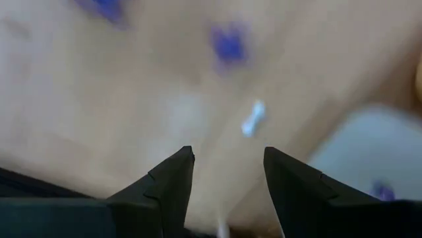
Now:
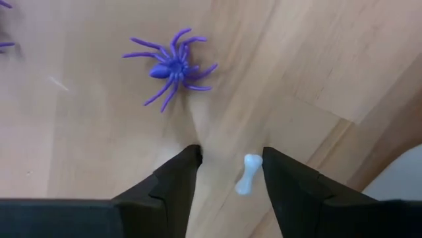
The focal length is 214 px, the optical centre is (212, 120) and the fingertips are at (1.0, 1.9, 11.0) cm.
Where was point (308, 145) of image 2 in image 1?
[301, 113]
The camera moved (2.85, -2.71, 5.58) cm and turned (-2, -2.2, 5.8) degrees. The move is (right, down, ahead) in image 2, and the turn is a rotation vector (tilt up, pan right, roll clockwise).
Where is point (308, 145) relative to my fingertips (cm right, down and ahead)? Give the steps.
Match in image 1: (301, 113)
Lens distortion: small
With the camera's turn undone = (301, 113) rotated by (2, 2.2, -5.8) degrees = (309, 96)
Disparity in y = 96 - 145 = -49 px
Pixels from centre = 96 - 120 = -24 px
Depth = (focal length · move down - pixels from centre · move ahead) / disparity = (214 · (-2.71) - (-24) · 5.58) / (-49) = (-579.94 - (-133.92)) / (-49) = -446.02 / (-49) = 9.1 cm
Right of the camera = (x - centre x) · depth / focal length = (308 - 212) · 9.1 / 214 = 4.1 cm
Down from the camera = (y - centre y) · depth / focal length = (145 - 120) · 9.1 / 214 = 1.1 cm
Offset = (right, down, depth) - fingertips = (4.1, 1.1, 9.1) - (1.0, 1.9, 11.0) = (3.1, -0.8, -1.9) cm
Is that point where the fingertips would close? maybe
